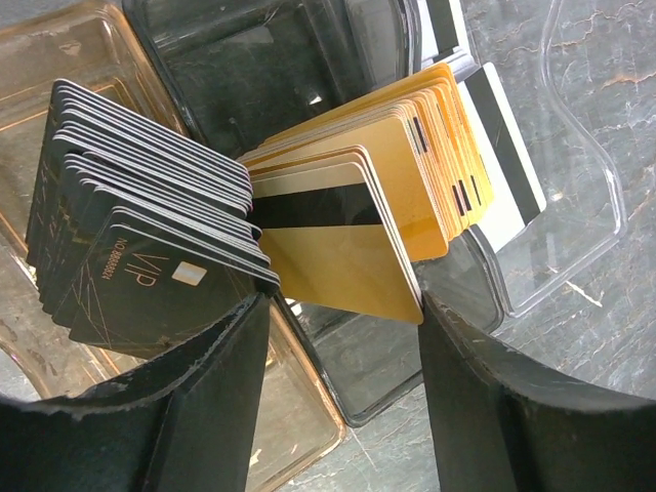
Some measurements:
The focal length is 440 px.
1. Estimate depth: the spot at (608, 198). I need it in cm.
28.6 centimetres.
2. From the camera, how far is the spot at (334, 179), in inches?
5.2 inches.
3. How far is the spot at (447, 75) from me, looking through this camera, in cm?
15.1 centimetres.
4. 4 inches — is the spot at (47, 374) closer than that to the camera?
No.
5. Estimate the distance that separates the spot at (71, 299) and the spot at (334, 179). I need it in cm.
10.5 centimetres.
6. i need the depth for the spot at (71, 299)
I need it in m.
0.160 metres.
